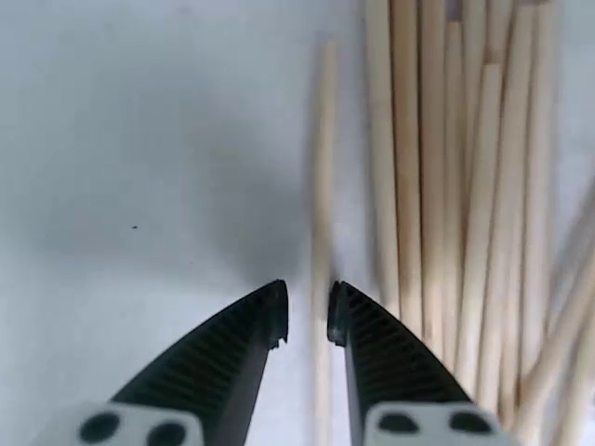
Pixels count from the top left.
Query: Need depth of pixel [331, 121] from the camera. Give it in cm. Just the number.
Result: 12.9
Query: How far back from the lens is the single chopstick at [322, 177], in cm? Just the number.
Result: 13.4
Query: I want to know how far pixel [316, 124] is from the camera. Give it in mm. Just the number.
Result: 131
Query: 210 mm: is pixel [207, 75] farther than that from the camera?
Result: No
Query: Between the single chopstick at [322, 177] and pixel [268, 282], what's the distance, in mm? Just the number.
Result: 42
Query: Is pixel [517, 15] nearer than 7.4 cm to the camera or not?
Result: No
